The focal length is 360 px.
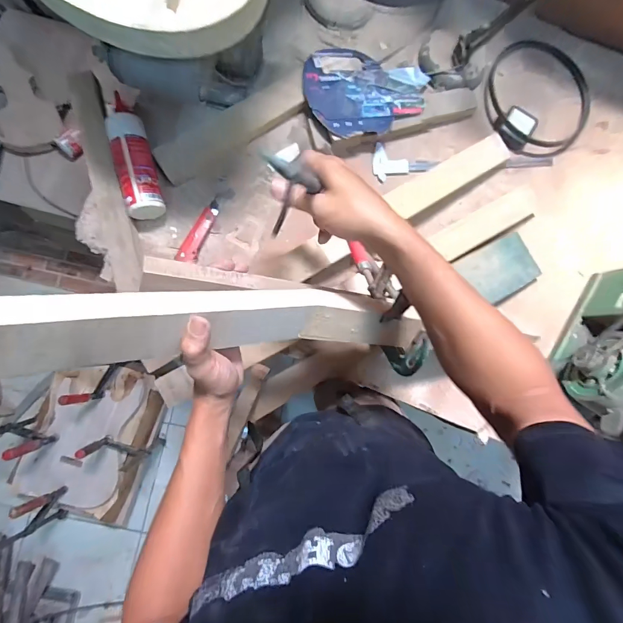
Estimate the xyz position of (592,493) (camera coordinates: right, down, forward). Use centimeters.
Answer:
(18.4, 11.9, 23.4)

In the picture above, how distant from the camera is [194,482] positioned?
0.371m

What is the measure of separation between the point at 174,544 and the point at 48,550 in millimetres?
1377

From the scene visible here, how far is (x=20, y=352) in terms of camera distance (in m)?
0.256

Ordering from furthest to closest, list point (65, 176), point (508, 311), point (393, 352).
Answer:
point (65, 176) → point (508, 311) → point (393, 352)

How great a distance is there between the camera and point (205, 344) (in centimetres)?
32.7

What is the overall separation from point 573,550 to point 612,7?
3.238ft

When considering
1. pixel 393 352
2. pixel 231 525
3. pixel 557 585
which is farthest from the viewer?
pixel 393 352

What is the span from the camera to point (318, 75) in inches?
28.11

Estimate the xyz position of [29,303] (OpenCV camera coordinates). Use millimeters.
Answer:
(-208, -6, 271)

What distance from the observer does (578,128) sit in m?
0.752

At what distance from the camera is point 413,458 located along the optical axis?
0.403 m

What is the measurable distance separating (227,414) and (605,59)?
991mm

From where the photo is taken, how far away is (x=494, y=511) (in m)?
0.222

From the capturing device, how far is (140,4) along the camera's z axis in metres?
0.421

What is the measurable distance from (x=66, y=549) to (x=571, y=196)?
1.914m

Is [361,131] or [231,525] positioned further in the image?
[361,131]

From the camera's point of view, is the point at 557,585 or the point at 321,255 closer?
the point at 557,585

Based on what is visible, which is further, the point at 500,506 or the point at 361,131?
the point at 361,131

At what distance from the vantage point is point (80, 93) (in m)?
0.664

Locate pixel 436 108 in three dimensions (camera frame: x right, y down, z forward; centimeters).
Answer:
(24.5, -39.7, 70.7)

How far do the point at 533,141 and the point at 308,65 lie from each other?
48.2 cm

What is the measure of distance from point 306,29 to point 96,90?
430mm
